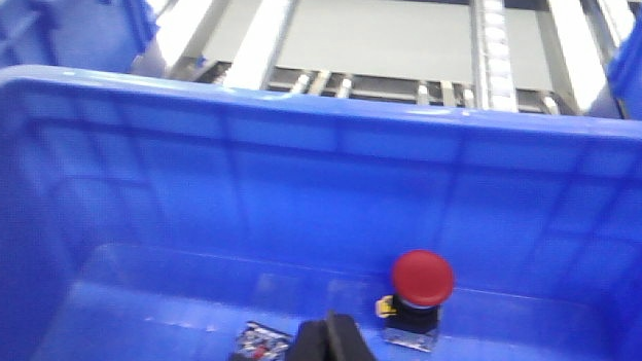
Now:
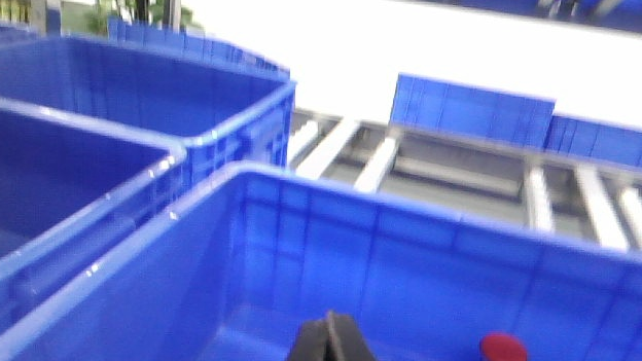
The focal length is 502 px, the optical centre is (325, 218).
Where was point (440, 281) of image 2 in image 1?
[335, 190]
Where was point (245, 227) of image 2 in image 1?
[52, 158]
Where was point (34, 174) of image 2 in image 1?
out of view
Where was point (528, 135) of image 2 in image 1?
out of view
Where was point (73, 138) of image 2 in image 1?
out of view
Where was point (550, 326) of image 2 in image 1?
[485, 224]
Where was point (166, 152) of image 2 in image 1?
out of view
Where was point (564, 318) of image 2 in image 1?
[502, 213]
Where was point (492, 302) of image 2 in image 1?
[407, 207]
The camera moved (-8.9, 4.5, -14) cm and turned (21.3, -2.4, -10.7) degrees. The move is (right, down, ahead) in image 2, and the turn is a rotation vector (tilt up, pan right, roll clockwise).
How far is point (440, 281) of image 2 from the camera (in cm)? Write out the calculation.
Match in image 1: (335, 190)
Lens distortion: small
Without the rotation = (335, 190) rotated by (-21.3, 2.4, 10.7) degrees = (344, 386)
Shift in y = 386 - 281 = 105 px
Pixels from centre = 386 - 218 = 168 px
Depth = (focal length * move down - pixels from centre * move ahead) / shift = (502 * 4.5 - 168 * (-14)) / 105 = (2259 - (-2352)) / 105 = 4611 / 105 = 43.9 cm
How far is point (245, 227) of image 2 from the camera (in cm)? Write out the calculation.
Match in image 1: (52, 158)
Lens distortion: small
Without the rotation = (52, 158) rotated by (-21.3, 2.4, 10.7) degrees = (75, 298)
Shift in x = 75 - 245 = -170 px
Pixels from centre = 75 - 325 = -250 px
Depth = (focal length * move right - pixels from centre * move ahead) / shift = (502 * (-8.9) - (-250) * (-14)) / (-170) = (-4467.8 - 3500) / (-170) = -7967.8 / (-170) = 46.9 cm
